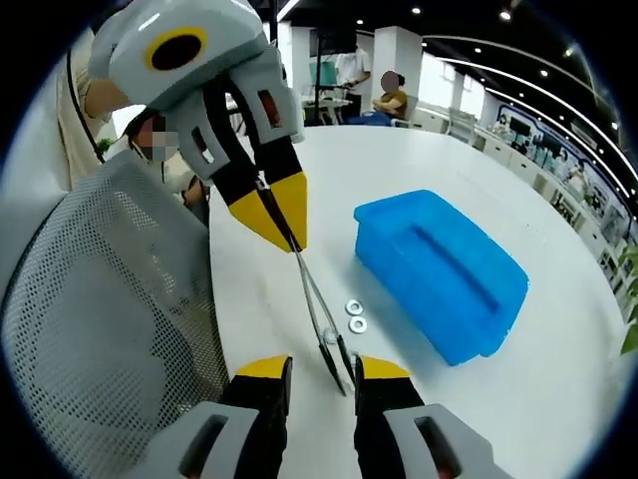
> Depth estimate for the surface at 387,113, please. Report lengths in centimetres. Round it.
171
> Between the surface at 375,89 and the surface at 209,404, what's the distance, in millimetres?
4397
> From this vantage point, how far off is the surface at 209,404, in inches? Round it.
2
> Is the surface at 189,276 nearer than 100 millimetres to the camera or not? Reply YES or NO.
NO
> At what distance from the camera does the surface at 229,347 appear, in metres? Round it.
0.15
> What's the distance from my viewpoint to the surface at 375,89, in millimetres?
2946
